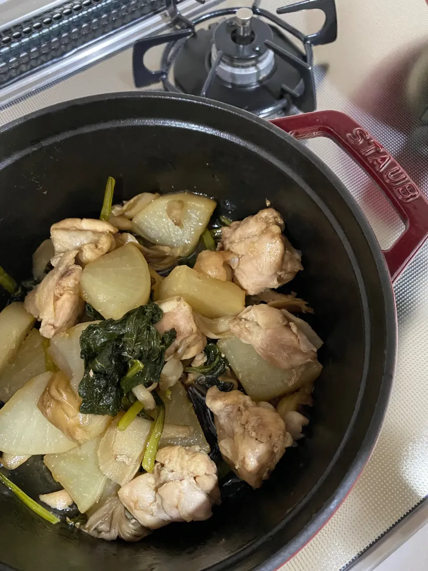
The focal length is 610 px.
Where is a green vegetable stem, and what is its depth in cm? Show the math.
Pixel: (154, 436)
Edges: (146, 471), (161, 399)
Size in pixels = √((161 - 146)² + (471 - 399)²) = 74 px
Physical size ≈ 4.5 cm
Distance = focal length · physical size / size in pixels = 610 · 4.5 / 74 = 37.1 cm
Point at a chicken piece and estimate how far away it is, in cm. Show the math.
Pixel: (173, 488)
Edges: (128, 510), (216, 469)
Size in pixels = √((216 - 128)² + (510 - 469)²) = 97 px
Physical size ≈ 5.7 cm
Distance = focal length · physical size / size in pixels = 610 · 5.7 / 97 = 35.8 cm
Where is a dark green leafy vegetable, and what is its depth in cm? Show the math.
Pixel: (120, 357)
Edges: (82, 411), (158, 307)
Size in pixels = √((158 - 82)² + (411 - 307)²) = 129 px
Physical size ≈ 7.8 cm
Distance = focal length · physical size / size in pixels = 610 · 7.8 / 129 = 36.9 cm
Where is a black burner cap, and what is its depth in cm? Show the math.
Pixel: (238, 48)
Edges: (214, 40), (273, 38)
Size in pixels = √((273 - 214)² + (40 - 38)²) = 59 px
Physical size ≈ 4.3 cm
Distance = focal length · physical size / size in pixels = 610 · 4.3 / 59 = 44.5 cm
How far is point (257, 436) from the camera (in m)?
0.354
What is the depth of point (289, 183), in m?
0.382
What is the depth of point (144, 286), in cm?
38.9
